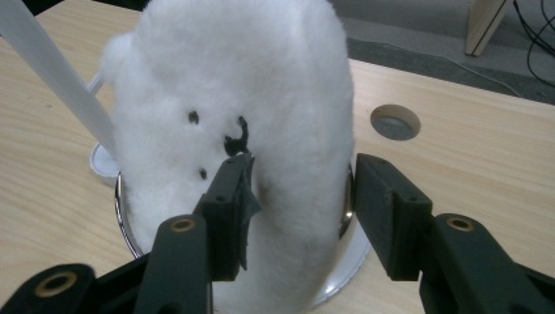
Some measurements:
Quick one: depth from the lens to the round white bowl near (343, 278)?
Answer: 192mm
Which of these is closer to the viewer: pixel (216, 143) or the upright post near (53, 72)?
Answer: Pixel (216, 143)
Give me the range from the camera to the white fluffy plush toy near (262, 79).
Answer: 98mm
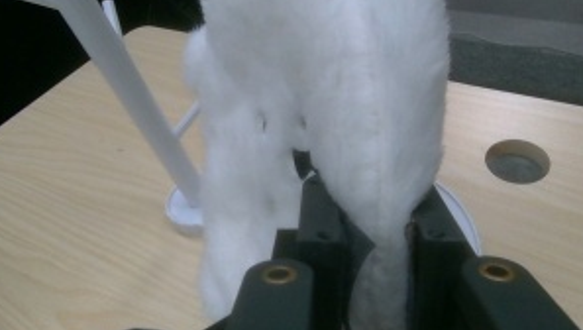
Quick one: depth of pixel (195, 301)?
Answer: 316mm
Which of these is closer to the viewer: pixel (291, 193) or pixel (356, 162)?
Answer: Pixel (356, 162)
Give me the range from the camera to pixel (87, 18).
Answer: 244mm
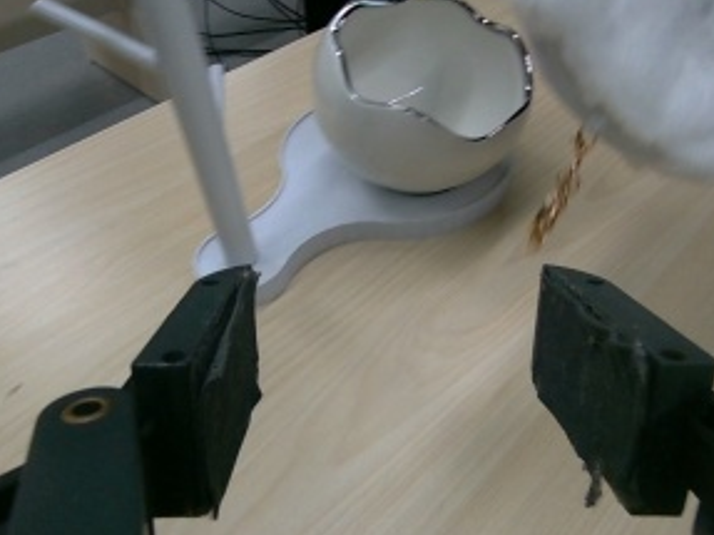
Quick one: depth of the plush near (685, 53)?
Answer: 196mm
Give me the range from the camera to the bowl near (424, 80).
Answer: 368mm
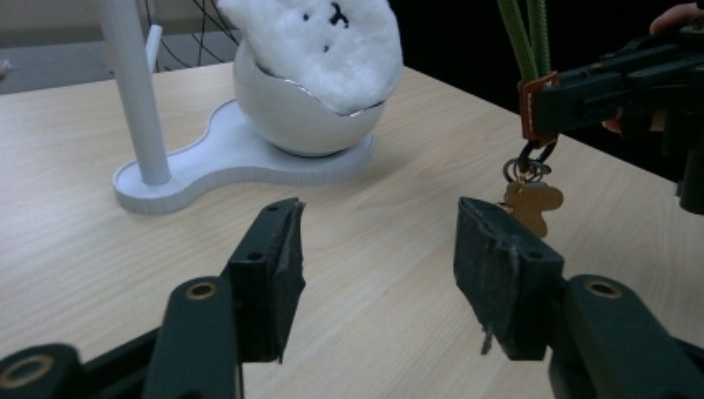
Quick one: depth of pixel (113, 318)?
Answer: 198mm
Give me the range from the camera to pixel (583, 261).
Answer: 298mm
